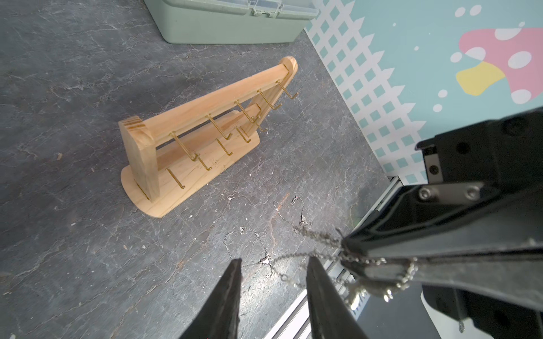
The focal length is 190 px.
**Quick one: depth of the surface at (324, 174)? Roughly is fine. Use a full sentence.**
Along the camera's viewing axis, the surface at (324, 174) is 50 cm out.

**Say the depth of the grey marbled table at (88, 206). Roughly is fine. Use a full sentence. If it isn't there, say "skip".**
From where the picture was taken, the grey marbled table at (88, 206) is about 25 cm away.

